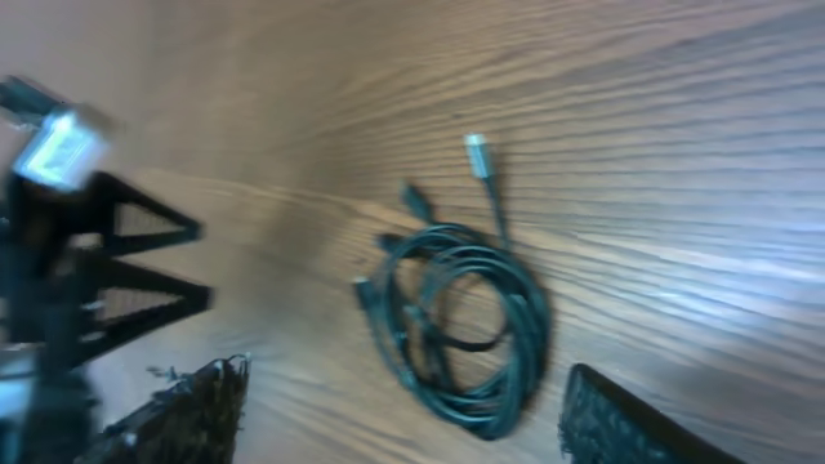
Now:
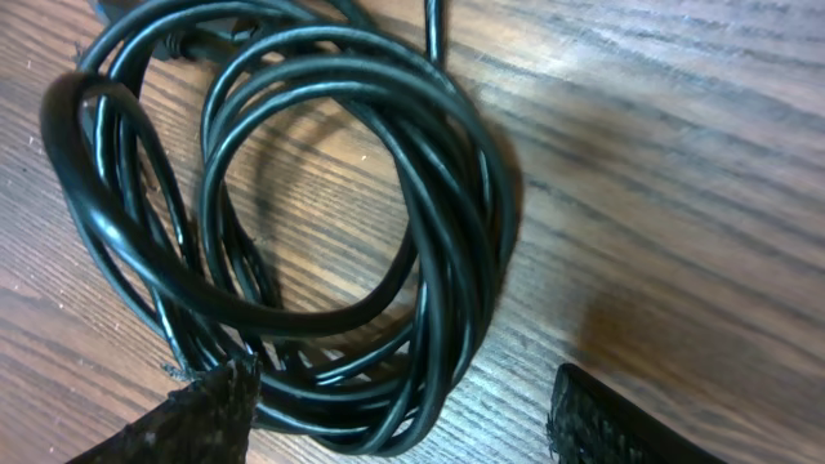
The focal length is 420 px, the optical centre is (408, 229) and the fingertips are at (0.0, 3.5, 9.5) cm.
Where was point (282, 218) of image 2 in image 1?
[451, 324]
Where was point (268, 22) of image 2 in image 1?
[446, 242]
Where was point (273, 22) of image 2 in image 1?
[448, 242]
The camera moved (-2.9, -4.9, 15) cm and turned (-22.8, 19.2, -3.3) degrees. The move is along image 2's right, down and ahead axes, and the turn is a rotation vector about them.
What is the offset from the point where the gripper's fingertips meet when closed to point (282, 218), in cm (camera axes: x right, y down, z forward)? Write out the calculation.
In image 1: (451, 324)
Lens distortion: small
Corrected for the turn = (451, 324) rotated by (22.8, -19.2, 3.3) degrees = (306, 151)
Disparity in y = 151 - 218 = -67 px
Pixels from centre = 151 - 229 = -78 px
Depth = (focal length * move down - pixels from centre * move ahead) / disparity = (420 * (-4.9) - (-78) * 15) / (-67) = (-2058 - (-1170)) / (-67) = -888 / (-67) = 13.3 cm
Right of the camera = (x - centre x) * depth / focal length = (282 - 408) * 13.3 / 420 = -4.0 cm
Down from the camera = (y - centre y) * depth / focal length = (218 - 229) * 13.3 / 420 = -0.3 cm
Offset = (right, down, depth) - fingertips = (-4.0, -0.3, 13.3) - (0.0, 3.5, 9.5) = (-4.0, -3.8, 3.8) cm
Between the fingers? no
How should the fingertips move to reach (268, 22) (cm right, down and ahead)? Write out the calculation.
In image 1: (446, 242)
Lens distortion: small
Corrected for the turn = (446, 242) rotated by (22.8, -19.2, 3.3) degrees = (303, 62)
Disparity in y = 62 - 22 = 40 px
Pixels from centre = 62 - 229 = -167 px
Depth = (focal length * move down - pixels from centre * move ahead) / disparity = (420 * (-4.9) - (-167) * 15) / 40 = (-2058 - (-2505)) / 40 = 447 / 40 = 11.2 cm
Right of the camera = (x - centre x) * depth / focal length = (268 - 408) * 11.2 / 420 = -3.7 cm
Down from the camera = (y - centre y) * depth / focal length = (22 - 229) * 11.2 / 420 = -5.5 cm
Offset = (right, down, depth) - fingertips = (-3.7, -5.5, 11.2) - (0.0, 3.5, 9.5) = (-3.7, -9.0, 1.7) cm
Between the fingers? no
